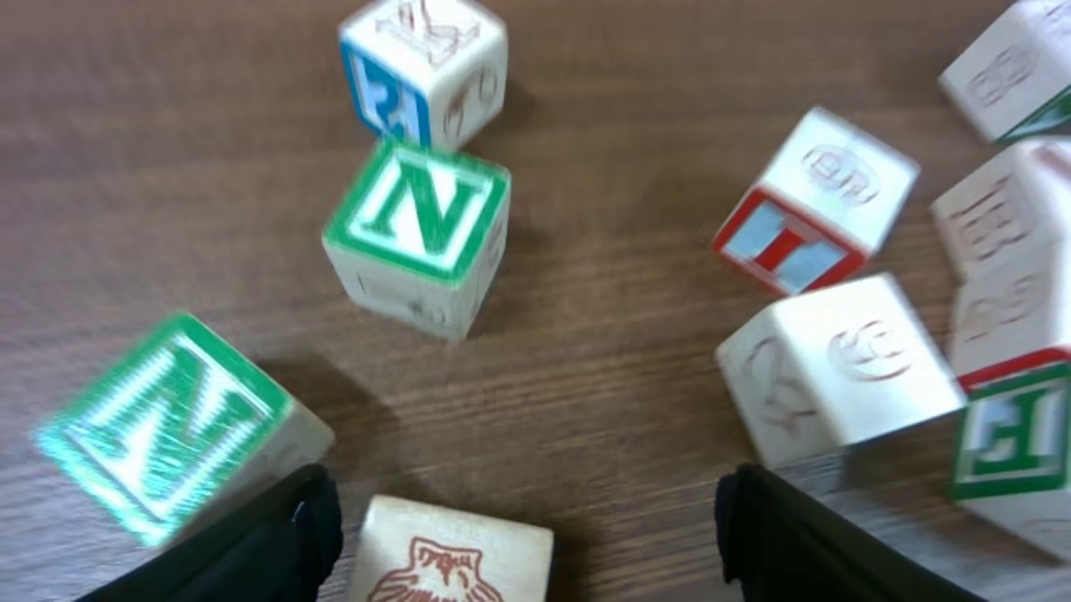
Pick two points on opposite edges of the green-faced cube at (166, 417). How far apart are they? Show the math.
Actual size ~ 3.0 cm
Edges: (119, 362), (234, 495)
Apparent size = sqrt((234 - 119)**2 + (495 - 362)**2) = 176 px
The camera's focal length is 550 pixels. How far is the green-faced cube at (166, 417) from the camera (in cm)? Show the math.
Distance from the camera = focal length * actual size / apparent size = 550 * 3.0 / 176 = 9.4 cm
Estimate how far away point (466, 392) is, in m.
0.126
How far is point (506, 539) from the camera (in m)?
0.086
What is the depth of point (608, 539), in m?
0.116
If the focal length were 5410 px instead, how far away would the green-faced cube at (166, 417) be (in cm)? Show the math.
Distance from the camera = focal length * actual size / apparent size = 5410 * 3.0 / 176 = 92.2 cm
